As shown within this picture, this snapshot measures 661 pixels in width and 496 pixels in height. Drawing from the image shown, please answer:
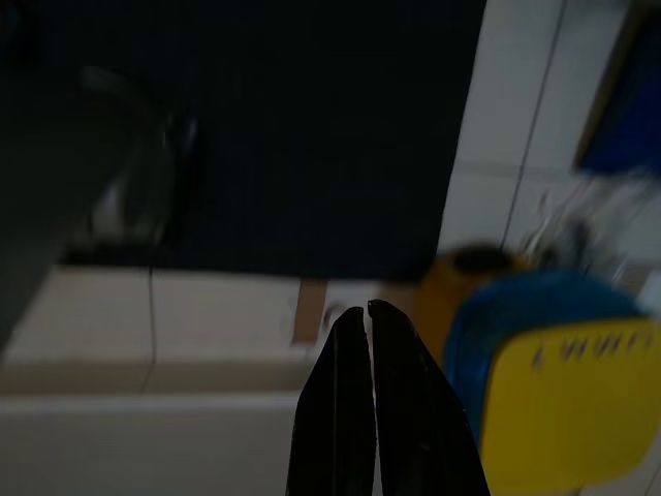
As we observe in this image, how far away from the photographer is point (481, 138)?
56.5 centimetres

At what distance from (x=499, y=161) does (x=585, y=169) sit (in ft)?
0.463

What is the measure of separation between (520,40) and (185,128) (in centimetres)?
44.1

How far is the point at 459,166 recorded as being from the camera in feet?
1.903

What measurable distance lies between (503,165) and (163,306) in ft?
1.661

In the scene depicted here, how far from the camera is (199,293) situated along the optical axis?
57.1cm

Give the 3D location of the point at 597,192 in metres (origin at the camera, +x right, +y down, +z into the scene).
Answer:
(0.398, -0.073, 0.617)

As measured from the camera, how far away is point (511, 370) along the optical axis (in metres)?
0.449

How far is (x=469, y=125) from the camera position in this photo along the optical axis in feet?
1.847

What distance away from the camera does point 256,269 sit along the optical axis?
57.2 cm

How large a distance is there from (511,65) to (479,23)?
69 millimetres

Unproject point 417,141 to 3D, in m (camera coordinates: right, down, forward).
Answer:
(0.118, -0.135, 0.561)

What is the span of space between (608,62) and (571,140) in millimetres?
109

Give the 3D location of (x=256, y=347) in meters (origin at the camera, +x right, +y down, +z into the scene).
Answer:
(-0.106, 0.154, 0.607)

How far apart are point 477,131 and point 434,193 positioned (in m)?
0.100

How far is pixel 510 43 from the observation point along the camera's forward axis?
1.776ft

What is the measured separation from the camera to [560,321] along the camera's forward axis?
46.2 centimetres

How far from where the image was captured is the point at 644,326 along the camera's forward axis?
479 mm
